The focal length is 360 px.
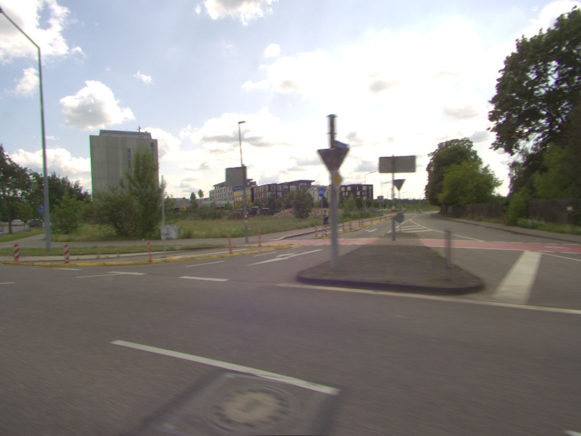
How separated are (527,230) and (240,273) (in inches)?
914

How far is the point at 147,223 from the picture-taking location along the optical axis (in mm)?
25698

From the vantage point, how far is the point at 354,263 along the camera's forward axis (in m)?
9.87

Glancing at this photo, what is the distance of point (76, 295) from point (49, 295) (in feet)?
2.27

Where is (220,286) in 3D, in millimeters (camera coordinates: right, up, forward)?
(-1559, -1479, 7911)

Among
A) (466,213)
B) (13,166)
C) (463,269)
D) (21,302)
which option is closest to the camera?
(21,302)

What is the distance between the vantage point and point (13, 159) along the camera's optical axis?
43517 millimetres

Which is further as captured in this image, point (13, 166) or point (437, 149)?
point (437, 149)

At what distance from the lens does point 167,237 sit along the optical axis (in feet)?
80.4

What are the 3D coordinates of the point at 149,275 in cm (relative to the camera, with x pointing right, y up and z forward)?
(-388, -151, 971)

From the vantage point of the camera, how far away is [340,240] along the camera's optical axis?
19.8 m

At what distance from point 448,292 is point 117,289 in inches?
267

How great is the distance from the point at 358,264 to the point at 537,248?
992cm

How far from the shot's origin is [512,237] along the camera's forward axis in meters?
21.3

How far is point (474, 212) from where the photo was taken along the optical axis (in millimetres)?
47221

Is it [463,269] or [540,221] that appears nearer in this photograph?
[463,269]

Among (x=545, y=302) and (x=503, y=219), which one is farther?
(x=503, y=219)

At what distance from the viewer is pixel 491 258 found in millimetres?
11799

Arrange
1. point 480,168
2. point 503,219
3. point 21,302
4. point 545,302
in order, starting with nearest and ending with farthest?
point 545,302
point 21,302
point 503,219
point 480,168

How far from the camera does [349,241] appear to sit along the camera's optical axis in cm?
1889

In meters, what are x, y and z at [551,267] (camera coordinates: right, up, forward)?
(7.23, -1.32, 9.93)

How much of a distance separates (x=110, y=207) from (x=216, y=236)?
812cm

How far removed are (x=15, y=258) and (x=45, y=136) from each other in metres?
6.09
